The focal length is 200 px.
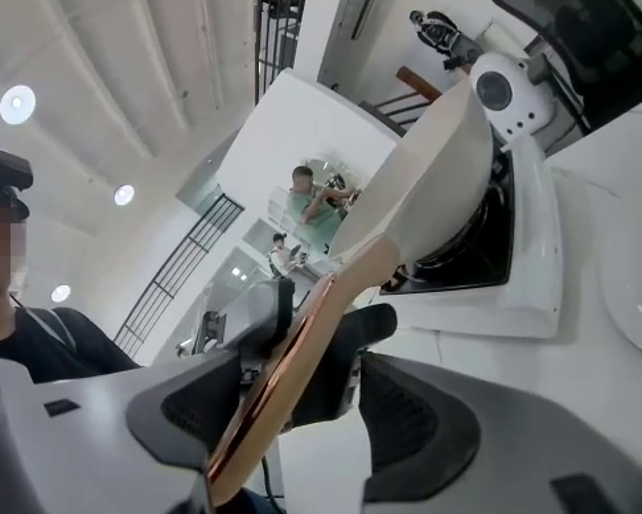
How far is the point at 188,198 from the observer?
497.1 centimetres

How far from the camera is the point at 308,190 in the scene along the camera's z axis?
2.003m

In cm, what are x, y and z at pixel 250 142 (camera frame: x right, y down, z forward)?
(-96.7, -163.8, 247.3)

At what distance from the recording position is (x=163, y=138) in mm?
4430

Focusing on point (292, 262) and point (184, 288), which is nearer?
point (292, 262)

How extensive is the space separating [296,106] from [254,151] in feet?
4.072

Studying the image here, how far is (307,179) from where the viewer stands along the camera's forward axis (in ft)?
6.302

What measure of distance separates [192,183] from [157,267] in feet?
9.086

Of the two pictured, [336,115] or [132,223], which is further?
[132,223]

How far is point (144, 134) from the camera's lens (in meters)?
3.756

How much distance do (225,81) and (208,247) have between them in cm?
535.7

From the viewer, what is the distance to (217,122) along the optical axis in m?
5.408

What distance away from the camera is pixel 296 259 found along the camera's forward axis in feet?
11.644

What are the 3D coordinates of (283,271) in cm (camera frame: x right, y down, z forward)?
(-63.1, 24.8, 331.1)

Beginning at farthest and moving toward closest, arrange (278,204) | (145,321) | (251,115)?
(145,321) → (278,204) → (251,115)

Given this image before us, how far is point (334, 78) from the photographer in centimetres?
322.7

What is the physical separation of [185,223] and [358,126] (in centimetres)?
505.5
